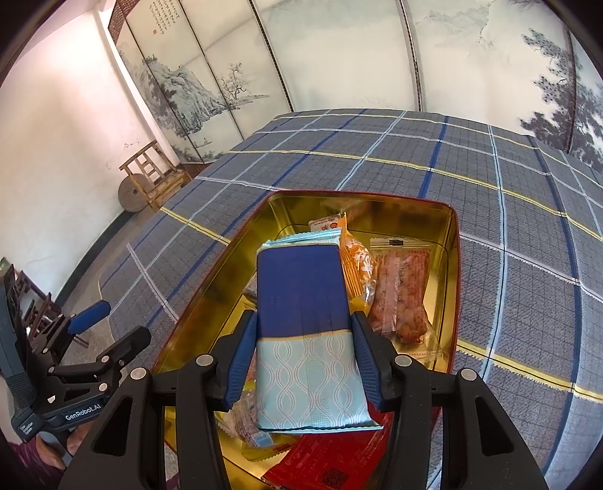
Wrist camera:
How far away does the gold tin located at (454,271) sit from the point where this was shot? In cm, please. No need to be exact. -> 13 centimetres
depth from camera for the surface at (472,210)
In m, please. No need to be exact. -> 0.20 metres
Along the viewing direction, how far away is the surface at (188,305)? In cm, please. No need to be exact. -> 16 centimetres
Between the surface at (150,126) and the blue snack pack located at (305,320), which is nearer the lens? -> the blue snack pack located at (305,320)
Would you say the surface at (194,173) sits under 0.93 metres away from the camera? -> no
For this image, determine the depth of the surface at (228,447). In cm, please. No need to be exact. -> 12 centimetres
